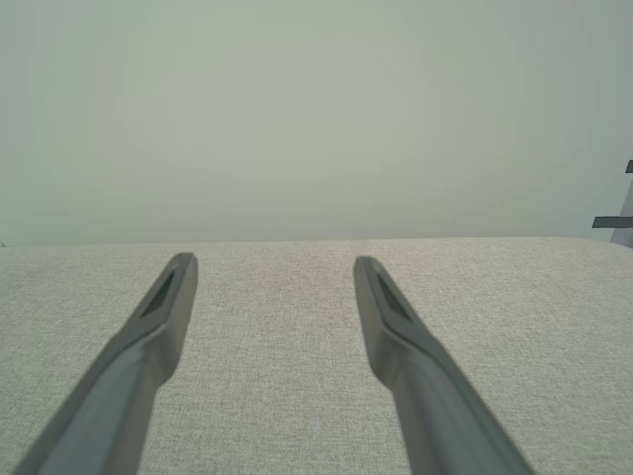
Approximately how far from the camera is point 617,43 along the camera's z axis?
1.809ft

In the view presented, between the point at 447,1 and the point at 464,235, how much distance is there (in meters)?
0.357

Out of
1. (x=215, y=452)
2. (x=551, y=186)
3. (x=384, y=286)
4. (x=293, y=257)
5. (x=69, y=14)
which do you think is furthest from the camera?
(x=551, y=186)

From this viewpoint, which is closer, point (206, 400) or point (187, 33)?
point (206, 400)

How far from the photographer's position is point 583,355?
1.014ft

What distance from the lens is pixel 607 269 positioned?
0.424 m

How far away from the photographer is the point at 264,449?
0.232m

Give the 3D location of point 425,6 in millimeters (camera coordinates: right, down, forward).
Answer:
(144, -306, 534)

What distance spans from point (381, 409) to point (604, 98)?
56.9 centimetres

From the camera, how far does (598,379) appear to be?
0.949 ft

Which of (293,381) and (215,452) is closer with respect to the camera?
(215,452)

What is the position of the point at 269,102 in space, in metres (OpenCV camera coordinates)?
(-0.072, -0.208, 0.599)

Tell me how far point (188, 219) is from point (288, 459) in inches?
21.71

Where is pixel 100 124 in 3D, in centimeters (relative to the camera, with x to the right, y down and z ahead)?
(-36.8, -19.4, 62.3)

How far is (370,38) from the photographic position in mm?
553

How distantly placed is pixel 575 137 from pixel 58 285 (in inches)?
28.05

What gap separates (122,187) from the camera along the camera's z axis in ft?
2.231

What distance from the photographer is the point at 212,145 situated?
636 millimetres

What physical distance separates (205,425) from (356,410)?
97 millimetres

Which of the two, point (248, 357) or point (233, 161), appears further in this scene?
point (233, 161)

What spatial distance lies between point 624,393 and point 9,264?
1.953 ft

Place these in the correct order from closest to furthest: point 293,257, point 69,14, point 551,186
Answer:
point 293,257
point 69,14
point 551,186

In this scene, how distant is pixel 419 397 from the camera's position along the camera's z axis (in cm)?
7.2
